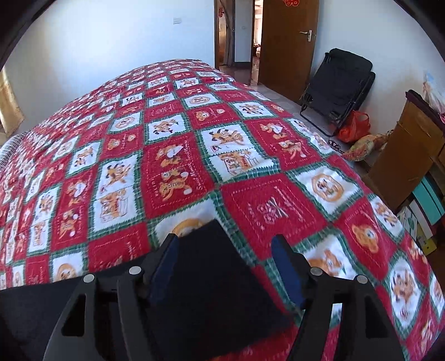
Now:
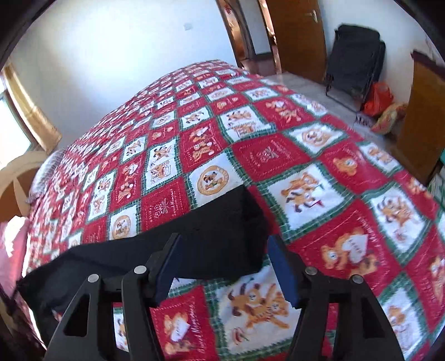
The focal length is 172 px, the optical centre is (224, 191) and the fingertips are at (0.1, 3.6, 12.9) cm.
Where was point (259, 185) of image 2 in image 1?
[267, 266]
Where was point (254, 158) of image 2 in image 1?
[255, 214]
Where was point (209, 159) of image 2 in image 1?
[185, 204]
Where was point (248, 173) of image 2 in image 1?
[249, 241]
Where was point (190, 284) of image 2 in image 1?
out of view
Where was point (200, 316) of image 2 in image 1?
out of view
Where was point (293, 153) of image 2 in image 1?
[305, 212]
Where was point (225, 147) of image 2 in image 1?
[210, 188]
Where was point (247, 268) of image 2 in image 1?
out of view
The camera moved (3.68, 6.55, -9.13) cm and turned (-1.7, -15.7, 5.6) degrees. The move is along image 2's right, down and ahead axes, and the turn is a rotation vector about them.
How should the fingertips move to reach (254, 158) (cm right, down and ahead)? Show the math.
Same point in image 1: (255, 214)
Lens distortion: small
Corrected for the turn = (255, 214) rotated by (1.7, 15.7, -5.6) degrees = (309, 205)
Disparity in x = 309 - 254 = 55 px
Pixels from centre = 309 - 224 = 85 px
Depth = (focal length * move right - pixels from centre * move ahead) / disparity = (172 * 3.68 - 85 * (-9.13)) / 55 = (632.96 - (-776.05)) / 55 = 1409.01 / 55 = 25.6 cm
Right of the camera ≈ 4.6 cm
Down from the camera ≈ -5.0 cm
From the fingertips = (right, down, depth) - fingertips = (4.6, -5.0, 25.6) - (0.1, 3.6, 12.9) = (4.5, -8.6, 12.7) cm
Between the fingers? no
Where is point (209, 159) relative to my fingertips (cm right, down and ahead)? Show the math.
Same point in image 1: (185, 204)
Lens distortion: small
Corrected for the turn = (185, 204) rotated by (1.7, 15.7, -5.6) degrees = (234, 200)
Disparity in y = 200 - 159 = 41 px
Pixels from centre = 200 - 191 = 9 px
Depth = (focal length * move down - pixels from centre * move ahead) / disparity = (172 * 6.55 - 9 * (-9.13)) / 41 = (1126.6 - (-82.17)) / 41 = 1208.77 / 41 = 29.5 cm
Right of the camera = (x - centre x) * depth / focal length = (209 - 224) * 29.5 / 172 = -2.6 cm
Down from the camera = (y - centre y) * depth / focal length = (159 - 191) * 29.5 / 172 = -5.5 cm
From the fingertips = (right, down, depth) - fingertips = (-2.6, -5.5, 29.5) - (0.1, 3.6, 12.9) = (-2.7, -9.1, 16.6) cm
Between the fingers? no
